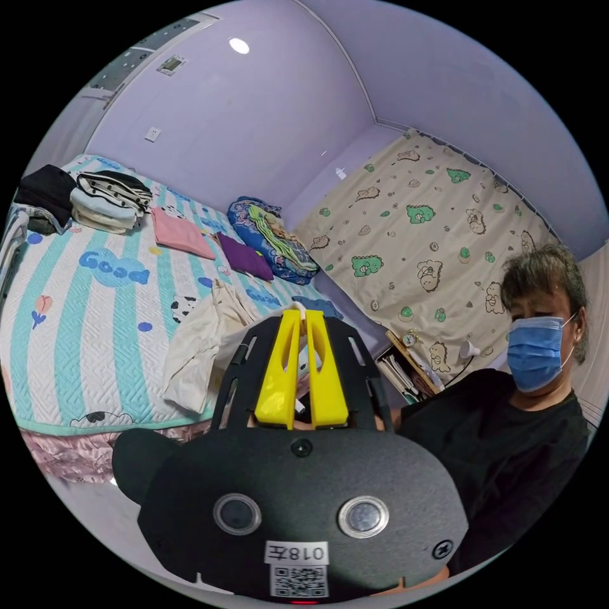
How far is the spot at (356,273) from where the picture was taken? 183.1 centimetres
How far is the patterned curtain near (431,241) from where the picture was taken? 148.1 centimetres
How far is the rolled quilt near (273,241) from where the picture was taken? 172.5 centimetres
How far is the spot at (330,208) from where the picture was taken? 207.3 centimetres
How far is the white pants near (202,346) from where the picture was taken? 55.9 centimetres
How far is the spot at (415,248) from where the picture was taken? 157.1 centimetres
